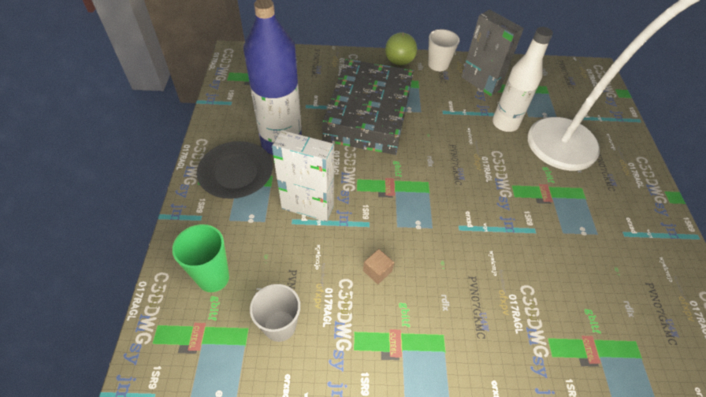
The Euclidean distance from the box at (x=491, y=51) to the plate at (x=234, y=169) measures 614 mm.
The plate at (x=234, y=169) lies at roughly 908 mm from the camera.
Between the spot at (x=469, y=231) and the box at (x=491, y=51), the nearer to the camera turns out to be the spot at (x=469, y=231).
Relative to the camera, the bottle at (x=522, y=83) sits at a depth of 902 mm.
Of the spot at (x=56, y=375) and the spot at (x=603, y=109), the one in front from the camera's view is the spot at (x=603, y=109).
